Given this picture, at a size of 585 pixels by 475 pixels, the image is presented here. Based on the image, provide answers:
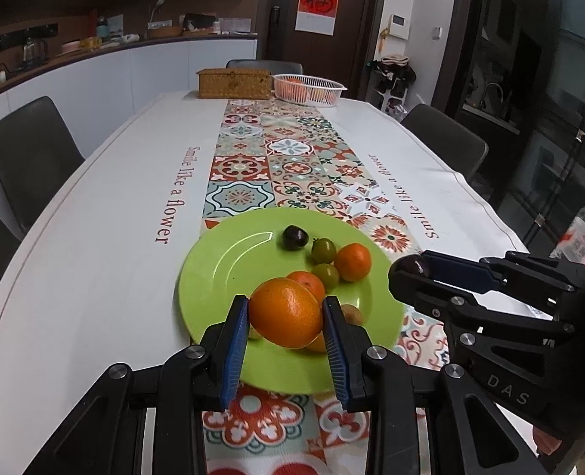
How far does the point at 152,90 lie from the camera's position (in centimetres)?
146.4

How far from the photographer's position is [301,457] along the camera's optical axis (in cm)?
14.6

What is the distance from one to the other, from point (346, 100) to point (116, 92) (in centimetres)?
135.8

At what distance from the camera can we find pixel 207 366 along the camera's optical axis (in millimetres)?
76

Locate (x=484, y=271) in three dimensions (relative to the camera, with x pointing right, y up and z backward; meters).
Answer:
(0.113, -0.020, -0.126)

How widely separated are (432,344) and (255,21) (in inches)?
84.38

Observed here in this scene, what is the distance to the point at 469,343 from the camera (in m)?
0.08

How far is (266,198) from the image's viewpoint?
37.8cm

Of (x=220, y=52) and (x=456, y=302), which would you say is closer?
(x=456, y=302)

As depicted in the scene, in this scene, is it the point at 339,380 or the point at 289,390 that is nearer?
the point at 339,380

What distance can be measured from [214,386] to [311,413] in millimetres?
148

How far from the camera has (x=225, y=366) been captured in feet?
0.25

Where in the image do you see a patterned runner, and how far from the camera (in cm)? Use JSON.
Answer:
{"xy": [289, 158], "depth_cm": 48.3}

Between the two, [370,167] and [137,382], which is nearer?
[137,382]

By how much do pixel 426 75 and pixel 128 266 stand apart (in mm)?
2167

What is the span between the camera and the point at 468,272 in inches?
5.28

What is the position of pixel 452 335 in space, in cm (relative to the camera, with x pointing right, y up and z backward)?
(6.8, -4.1, -9.1)

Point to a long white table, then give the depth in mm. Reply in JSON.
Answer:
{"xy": [95, 223], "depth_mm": 294}

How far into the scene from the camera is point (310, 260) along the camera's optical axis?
28.9 centimetres

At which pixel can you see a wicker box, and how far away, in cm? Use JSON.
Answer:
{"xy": [233, 82], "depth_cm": 76.9}

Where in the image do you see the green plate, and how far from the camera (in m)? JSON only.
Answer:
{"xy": [220, 262], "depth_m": 0.261}
